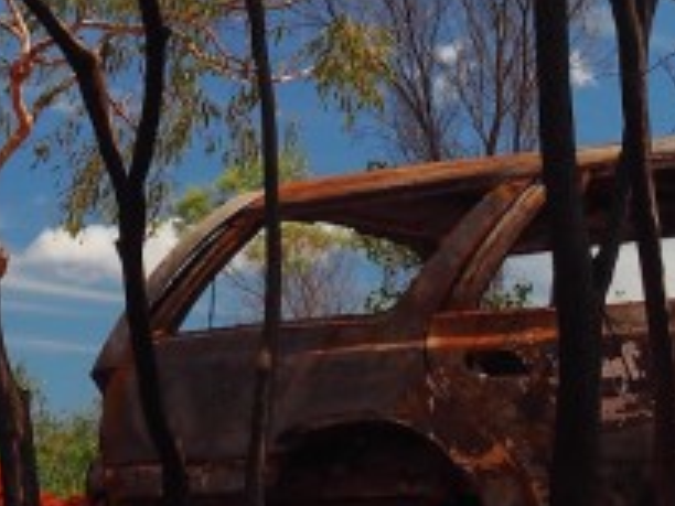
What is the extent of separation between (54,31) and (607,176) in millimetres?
1816

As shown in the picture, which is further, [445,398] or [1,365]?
[1,365]

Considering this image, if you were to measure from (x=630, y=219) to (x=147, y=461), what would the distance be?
1.92 meters

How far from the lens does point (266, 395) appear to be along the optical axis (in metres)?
7.72

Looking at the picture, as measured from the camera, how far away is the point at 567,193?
7.01 m

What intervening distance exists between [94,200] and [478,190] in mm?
11885

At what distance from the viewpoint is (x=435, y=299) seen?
25.4ft

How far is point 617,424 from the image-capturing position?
7325 millimetres

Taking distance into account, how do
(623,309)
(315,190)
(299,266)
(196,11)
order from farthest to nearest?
(299,266) → (196,11) → (315,190) → (623,309)

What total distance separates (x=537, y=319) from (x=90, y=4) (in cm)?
1110

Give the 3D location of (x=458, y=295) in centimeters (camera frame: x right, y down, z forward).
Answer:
(39, 14, 774)

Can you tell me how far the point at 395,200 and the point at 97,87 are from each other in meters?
1.14

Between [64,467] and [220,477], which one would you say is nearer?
[220,477]

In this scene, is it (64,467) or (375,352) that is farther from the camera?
(64,467)

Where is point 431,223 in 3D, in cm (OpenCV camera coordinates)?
(33, -11, 852)

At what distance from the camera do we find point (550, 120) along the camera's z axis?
7.06m

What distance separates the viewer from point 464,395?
7.58m

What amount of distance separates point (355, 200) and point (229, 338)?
66 cm

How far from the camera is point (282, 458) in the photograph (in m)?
8.12

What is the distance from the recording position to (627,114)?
22.2 feet

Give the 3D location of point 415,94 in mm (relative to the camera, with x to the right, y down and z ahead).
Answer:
(763, -1569, 23648)

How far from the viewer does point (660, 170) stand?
779cm

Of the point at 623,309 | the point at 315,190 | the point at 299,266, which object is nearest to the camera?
the point at 623,309
